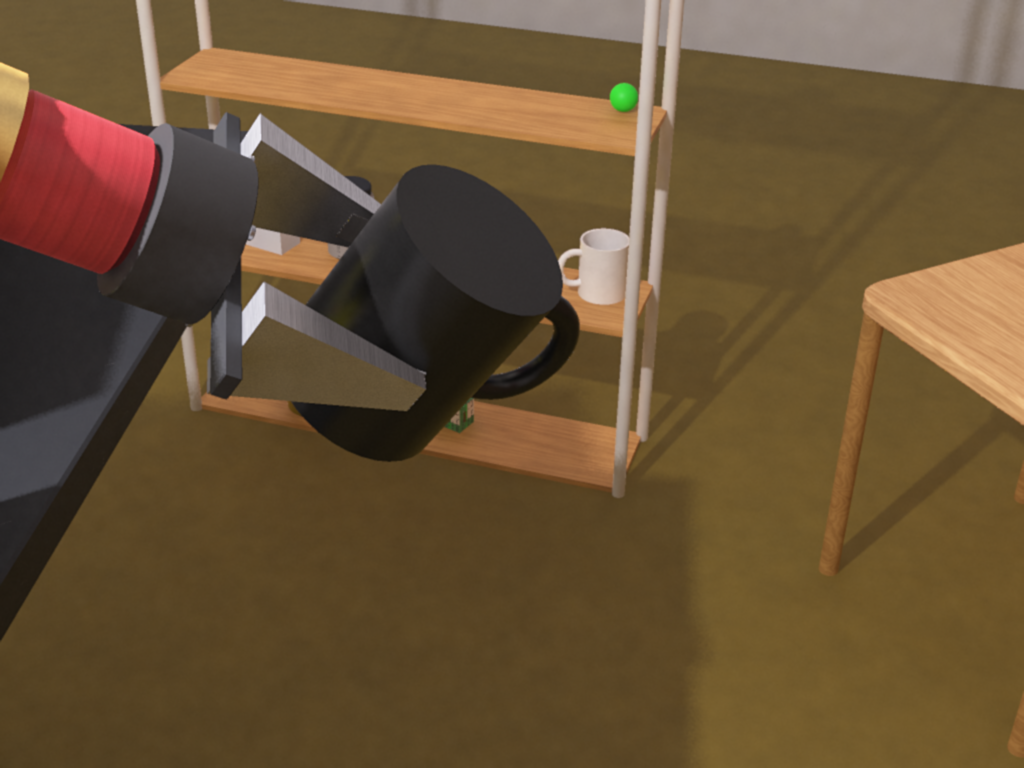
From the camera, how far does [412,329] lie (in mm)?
452

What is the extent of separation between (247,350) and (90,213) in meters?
0.06

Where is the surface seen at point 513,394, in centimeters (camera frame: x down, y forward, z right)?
(0.4, 53.4, 0.1)

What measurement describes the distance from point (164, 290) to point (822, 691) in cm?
153.8

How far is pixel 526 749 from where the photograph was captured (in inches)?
67.69

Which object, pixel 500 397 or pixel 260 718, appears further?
pixel 260 718

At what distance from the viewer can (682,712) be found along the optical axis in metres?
1.77

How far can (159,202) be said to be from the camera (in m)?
0.41

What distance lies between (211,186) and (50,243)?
5.1cm

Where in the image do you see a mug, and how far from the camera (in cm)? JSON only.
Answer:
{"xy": [443, 306], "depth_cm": 44.4}

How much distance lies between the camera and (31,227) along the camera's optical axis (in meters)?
0.41

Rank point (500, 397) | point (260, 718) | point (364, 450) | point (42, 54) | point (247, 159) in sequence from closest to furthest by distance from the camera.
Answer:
point (247, 159) < point (364, 450) < point (500, 397) < point (260, 718) < point (42, 54)

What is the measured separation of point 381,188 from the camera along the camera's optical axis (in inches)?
121.06

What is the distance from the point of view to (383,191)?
10.046 feet

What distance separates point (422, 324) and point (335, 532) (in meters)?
1.65

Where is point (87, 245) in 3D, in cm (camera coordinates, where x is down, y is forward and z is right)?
(-4.2, 41.6, -12.7)

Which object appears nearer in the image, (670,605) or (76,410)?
(76,410)

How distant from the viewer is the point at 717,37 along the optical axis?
3.82m
